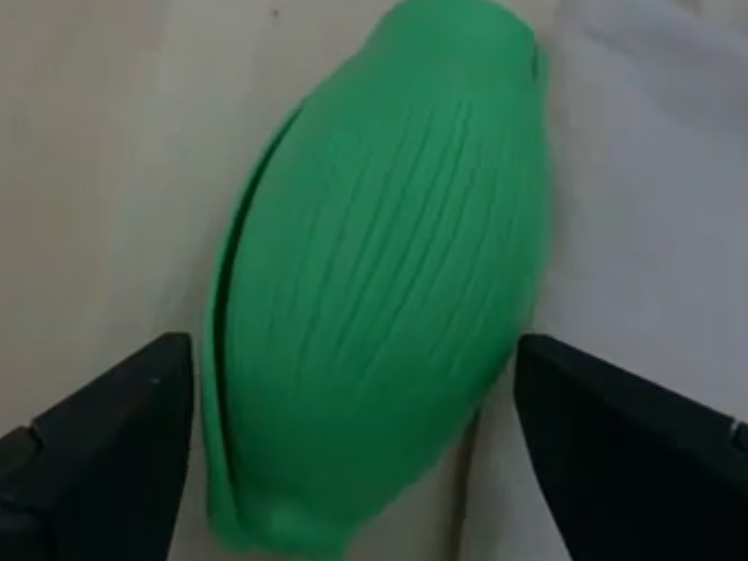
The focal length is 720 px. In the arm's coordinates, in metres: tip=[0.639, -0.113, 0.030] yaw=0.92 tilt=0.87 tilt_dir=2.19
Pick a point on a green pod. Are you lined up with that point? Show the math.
Green pod: at (386, 239)
Spot straight below the gripper: (356, 375)
Offset right in the picture ≈ -0.005 m, after correcting for the viewing angle (in raw pixels, the point is right of the landing spot)
Offset up in the picture ≈ 0.011 m
Picture right, in the arm's axes = (cos(yaw), sin(yaw)) = (cos(0.92), sin(0.92)) = (0.606, 0.796)
Picture up, in the arm's axes = (-sin(yaw), cos(yaw)) = (-0.796, 0.606)
Move = offset right × picture right + offset up × picture up = -0.005 × (0.606, 0.796) + 0.011 × (-0.796, 0.606) = (-0.012, 0.003) m
Goal = tip + move = (0.639, -0.113) + (-0.012, 0.003) = (0.627, -0.110) m
Length of the move = √((-0.012)² + 0.003²) = 0.012 m
Lined up (within 0.02 m)? 0.012 < 0.02, so yes
